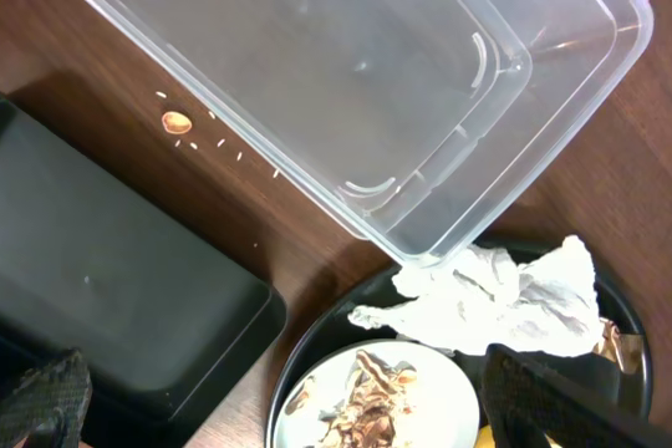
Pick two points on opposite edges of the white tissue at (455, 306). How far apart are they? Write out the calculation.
Actual span ≈ 21.1 cm
Endpoints: (348, 316), (595, 294)
Span in pixels = √((595 - 348)² + (316 - 294)²) = 248 px
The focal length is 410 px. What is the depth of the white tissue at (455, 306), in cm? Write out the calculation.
Depth = focal length · actual span / span in pixels = 410 · 21.1 / 248 = 34.9 cm
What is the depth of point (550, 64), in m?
0.277
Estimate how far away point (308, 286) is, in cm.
34.0
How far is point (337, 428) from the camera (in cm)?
35.4
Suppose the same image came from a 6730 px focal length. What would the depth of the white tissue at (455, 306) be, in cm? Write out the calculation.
Depth = focal length · actual span / span in pixels = 6730 · 21.1 / 248 = 572.6 cm
